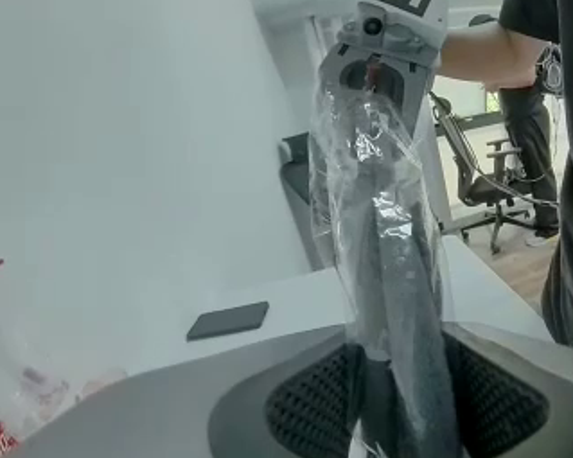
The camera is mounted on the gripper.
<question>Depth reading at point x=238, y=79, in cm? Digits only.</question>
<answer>115.8</answer>
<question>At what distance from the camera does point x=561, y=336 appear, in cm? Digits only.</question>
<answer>17.4</answer>
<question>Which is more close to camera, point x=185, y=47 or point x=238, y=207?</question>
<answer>point x=185, y=47</answer>
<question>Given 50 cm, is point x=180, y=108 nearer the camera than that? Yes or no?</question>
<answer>No</answer>
